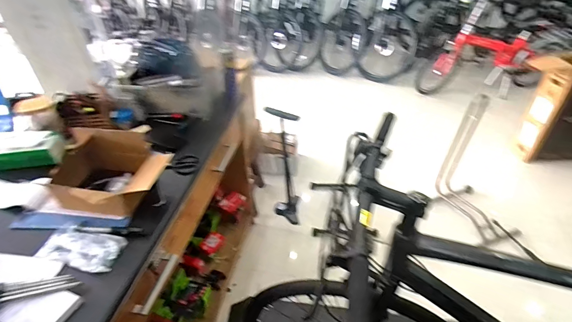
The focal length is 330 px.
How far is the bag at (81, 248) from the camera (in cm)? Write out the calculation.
Edges: (34, 255), (127, 241)
Real size ≈ 23.6 cm
Size in the image = √((127 − 34)² + (255 − 241)²) = 94 px
Depth = focal length × real size / size in the image = 330 × 23.6 / 94 = 82.9 cm
